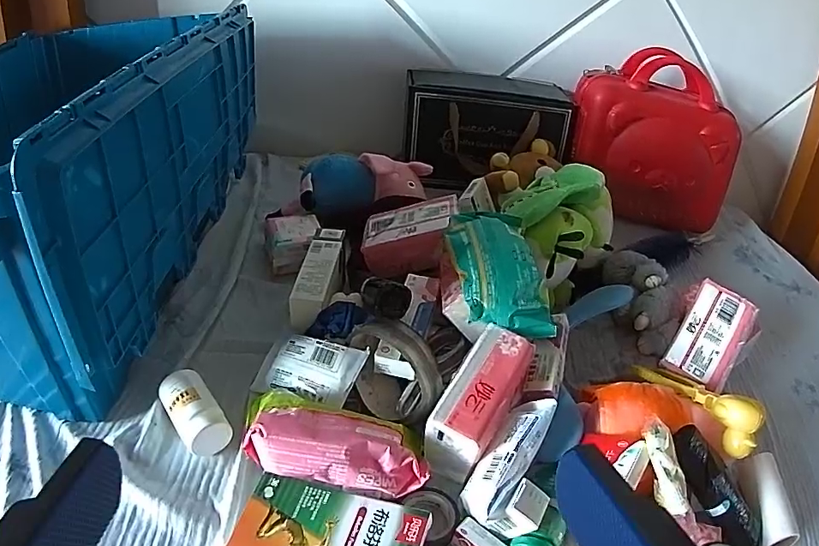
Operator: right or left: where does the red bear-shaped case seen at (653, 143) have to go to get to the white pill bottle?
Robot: Left.
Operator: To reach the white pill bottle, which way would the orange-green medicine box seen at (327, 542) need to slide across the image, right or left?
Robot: Left.
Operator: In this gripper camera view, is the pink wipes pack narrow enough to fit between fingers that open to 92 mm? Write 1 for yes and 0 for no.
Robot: 1
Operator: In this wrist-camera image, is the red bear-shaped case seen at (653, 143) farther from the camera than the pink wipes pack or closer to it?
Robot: Farther.
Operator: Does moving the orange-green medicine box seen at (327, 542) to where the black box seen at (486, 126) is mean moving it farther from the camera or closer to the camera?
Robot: Farther.
